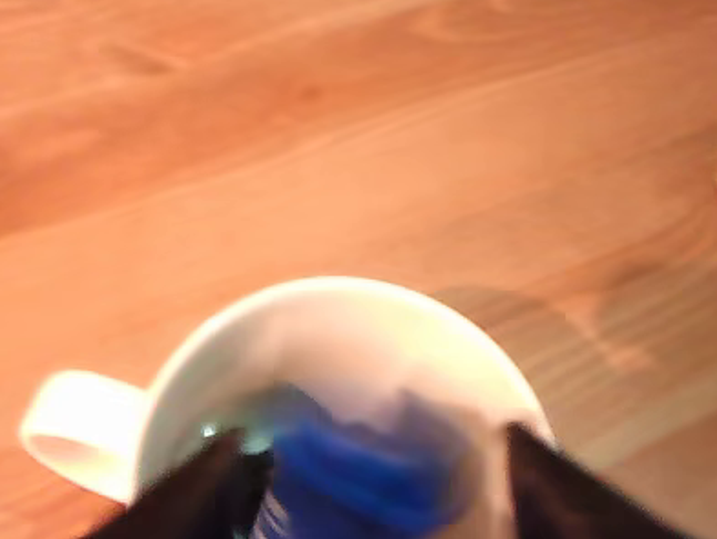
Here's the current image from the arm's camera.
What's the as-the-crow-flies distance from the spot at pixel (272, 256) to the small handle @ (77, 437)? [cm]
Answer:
11.2
